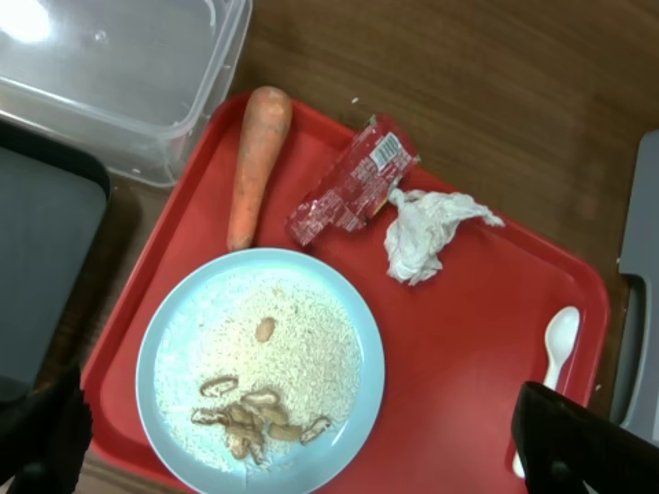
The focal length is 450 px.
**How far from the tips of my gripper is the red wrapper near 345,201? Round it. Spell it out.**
Twenty-seven centimetres

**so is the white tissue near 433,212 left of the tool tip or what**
No

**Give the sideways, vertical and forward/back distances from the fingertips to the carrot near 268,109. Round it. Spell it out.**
Two centimetres to the left, then two centimetres up, then twenty-seven centimetres forward

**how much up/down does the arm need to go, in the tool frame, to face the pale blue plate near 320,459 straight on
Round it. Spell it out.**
Twenty-two centimetres down

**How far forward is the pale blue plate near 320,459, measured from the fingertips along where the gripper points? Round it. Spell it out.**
Sixteen centimetres

